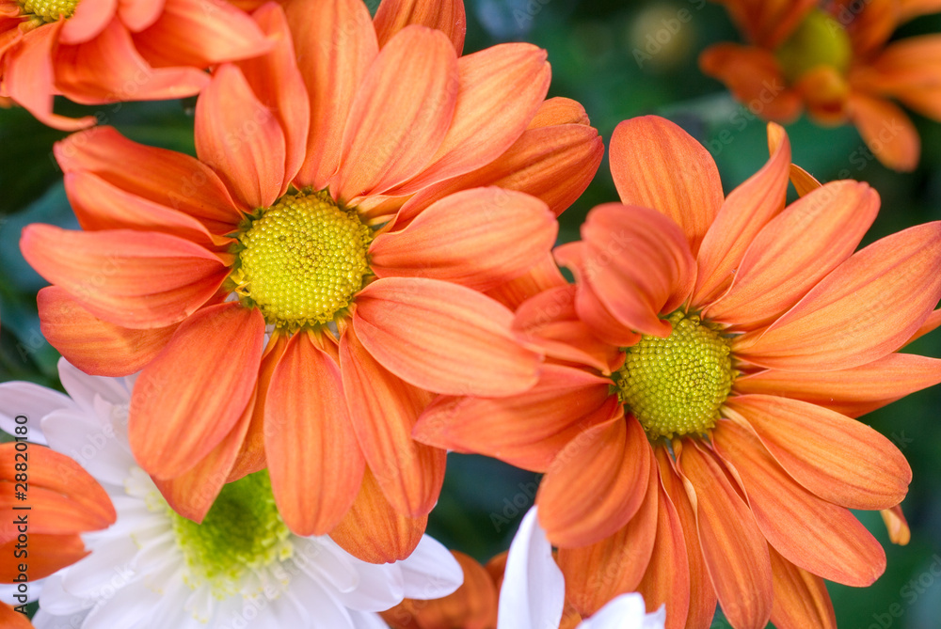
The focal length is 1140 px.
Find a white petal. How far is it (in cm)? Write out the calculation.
Location: (87, 445)
Edge pixels: (46, 416), (127, 473)
Span in pixels = sqrt((127 - 46)^2 + (473 - 416)^2) = 99 px
Real span ≈ 1.2 cm
Depth = focal length * real span / span in pixels = 1140 * 1.2 / 99 = 13.8 cm
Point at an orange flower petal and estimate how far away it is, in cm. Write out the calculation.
Location: (125, 273)
Edge pixels: (20, 246), (215, 290)
Span in pixels = sqrt((215 - 20)^2 + (290 - 246)^2) = 200 px
Real span ≈ 2.1 cm
Depth = focal length * real span / span in pixels = 1140 * 2.1 / 200 = 12.0 cm
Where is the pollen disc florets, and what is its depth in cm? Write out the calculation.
Location: (301, 259)
Edge pixels: (249, 304), (356, 213)
Span in pixels = sqrt((356 - 249)^2 + (304 - 213)^2) = 140 px
Real span ≈ 1.6 cm
Depth = focal length * real span / span in pixels = 1140 * 1.6 / 140 = 13.0 cm
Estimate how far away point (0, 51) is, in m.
0.127
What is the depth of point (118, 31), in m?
0.119
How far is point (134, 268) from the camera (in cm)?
11.9
